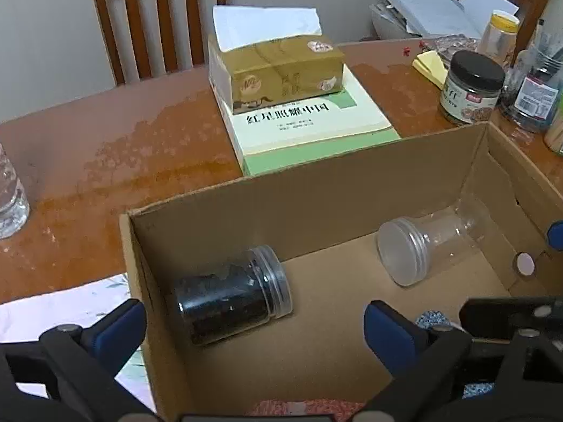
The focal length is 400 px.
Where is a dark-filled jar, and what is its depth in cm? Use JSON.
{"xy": [230, 304], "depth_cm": 25.9}
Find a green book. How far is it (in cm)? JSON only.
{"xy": [314, 129], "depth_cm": 40.7}
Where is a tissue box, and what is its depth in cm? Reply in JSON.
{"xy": [275, 70], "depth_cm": 39.6}
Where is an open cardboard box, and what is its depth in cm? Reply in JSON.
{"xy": [314, 183], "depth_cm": 26.6}
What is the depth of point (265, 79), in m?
0.401
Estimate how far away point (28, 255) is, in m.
0.338
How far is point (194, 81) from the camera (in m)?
0.509
